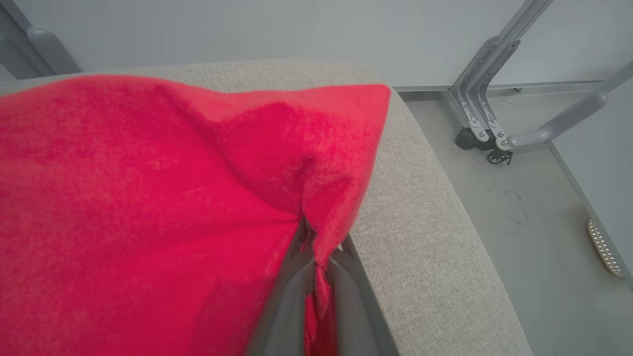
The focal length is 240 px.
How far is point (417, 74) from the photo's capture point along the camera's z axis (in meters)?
0.658

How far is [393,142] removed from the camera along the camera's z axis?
229 millimetres

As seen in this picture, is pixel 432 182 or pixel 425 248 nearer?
pixel 425 248

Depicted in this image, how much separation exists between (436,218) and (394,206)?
0.124 ft

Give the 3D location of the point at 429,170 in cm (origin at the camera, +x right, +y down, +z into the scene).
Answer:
(10.3, -2.5, 22.4)

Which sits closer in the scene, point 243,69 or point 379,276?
point 379,276

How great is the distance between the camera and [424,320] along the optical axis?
0.161m

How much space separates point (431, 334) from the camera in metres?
0.159

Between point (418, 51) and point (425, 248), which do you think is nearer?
point (425, 248)

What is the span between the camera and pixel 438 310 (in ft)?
0.545

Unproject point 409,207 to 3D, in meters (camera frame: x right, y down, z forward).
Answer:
(0.077, 0.008, 0.200)

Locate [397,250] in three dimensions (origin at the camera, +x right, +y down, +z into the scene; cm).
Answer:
(6.0, 3.9, 18.0)

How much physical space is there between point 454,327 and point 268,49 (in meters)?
0.577

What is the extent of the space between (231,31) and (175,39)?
0.346ft

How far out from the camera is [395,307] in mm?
160

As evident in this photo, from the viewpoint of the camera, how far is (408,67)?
0.636m

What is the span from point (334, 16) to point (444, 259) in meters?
0.524

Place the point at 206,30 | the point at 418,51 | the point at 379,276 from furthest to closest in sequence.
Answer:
the point at 418,51 → the point at 206,30 → the point at 379,276

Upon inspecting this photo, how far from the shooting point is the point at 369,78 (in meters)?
0.271

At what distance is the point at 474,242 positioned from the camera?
0.198 metres

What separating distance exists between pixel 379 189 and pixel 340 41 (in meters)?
0.488

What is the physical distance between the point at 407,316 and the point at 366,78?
238 mm

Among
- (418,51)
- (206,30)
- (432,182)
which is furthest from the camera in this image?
(418,51)
